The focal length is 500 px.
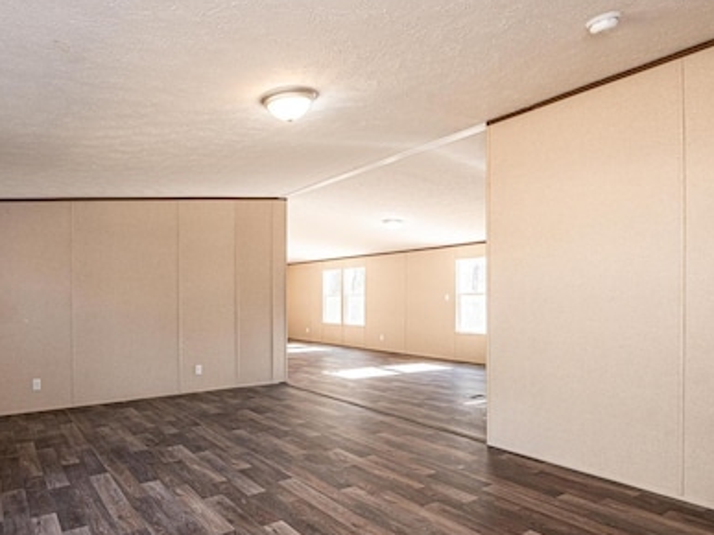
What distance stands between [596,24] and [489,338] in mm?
2201

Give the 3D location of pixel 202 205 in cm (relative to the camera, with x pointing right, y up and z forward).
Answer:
(-198, 77, 617)

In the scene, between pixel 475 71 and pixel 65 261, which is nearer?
pixel 475 71

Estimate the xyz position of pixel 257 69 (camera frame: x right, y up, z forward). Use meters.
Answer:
(-0.57, 1.08, 2.77)

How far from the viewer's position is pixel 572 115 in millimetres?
3632

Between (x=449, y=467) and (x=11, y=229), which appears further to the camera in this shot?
(x=11, y=229)

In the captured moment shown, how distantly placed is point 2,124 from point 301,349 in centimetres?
883

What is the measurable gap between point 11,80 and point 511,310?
11.7 feet

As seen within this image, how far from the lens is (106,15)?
2.10 metres

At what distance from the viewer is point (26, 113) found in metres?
2.97

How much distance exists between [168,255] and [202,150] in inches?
84.1

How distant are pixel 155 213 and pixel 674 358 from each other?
5104 mm

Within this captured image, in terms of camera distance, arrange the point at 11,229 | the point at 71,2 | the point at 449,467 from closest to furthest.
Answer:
the point at 71,2, the point at 449,467, the point at 11,229

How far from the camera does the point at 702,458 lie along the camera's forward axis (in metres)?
3.05

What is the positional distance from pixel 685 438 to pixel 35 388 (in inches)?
222

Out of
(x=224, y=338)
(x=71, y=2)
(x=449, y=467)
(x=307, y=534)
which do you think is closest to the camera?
(x=71, y=2)

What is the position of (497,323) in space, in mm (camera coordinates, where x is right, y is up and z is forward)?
(1021, -443, 4038)

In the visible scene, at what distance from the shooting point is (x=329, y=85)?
310cm

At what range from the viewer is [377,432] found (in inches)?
174

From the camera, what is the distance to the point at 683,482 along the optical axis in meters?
3.10

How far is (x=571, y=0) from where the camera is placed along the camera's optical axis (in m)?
2.44

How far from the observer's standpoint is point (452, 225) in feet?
28.3

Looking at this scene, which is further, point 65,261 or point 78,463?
point 65,261
